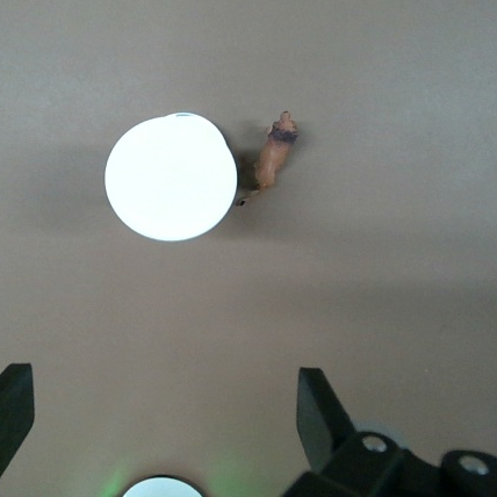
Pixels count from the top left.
Query: A puck slides from the white round-topped stand at 171,175 horizontally toward the right border of the image. Will it go over the image's central vertical line?
[a] no [b] yes
Result: b
Query: After a vertical flip of this frame, where would the white round-topped stand at 171,175 appear: right or left?
[a] right [b] left
Result: b
